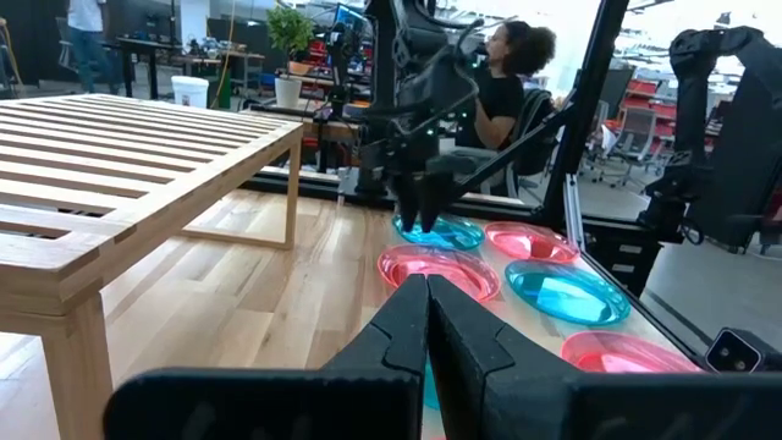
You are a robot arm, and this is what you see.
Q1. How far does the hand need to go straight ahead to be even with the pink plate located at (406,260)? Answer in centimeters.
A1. 40.9 cm.

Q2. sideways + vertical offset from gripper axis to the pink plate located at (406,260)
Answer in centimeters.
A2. 0.6 cm to the right, 18.5 cm down.

